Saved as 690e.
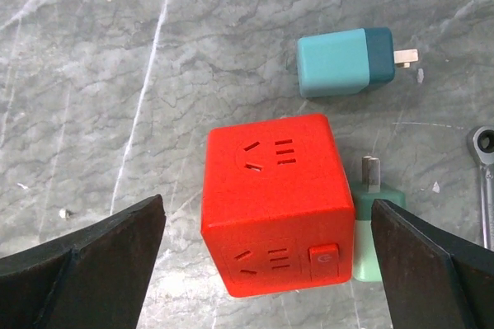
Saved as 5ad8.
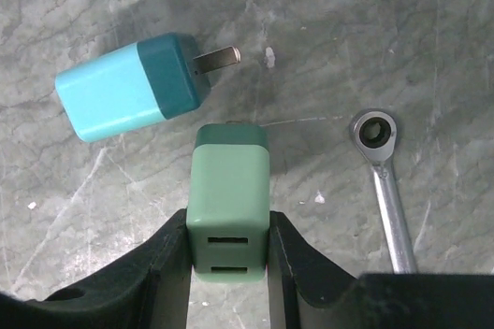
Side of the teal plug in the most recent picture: left.
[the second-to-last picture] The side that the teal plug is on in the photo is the right.
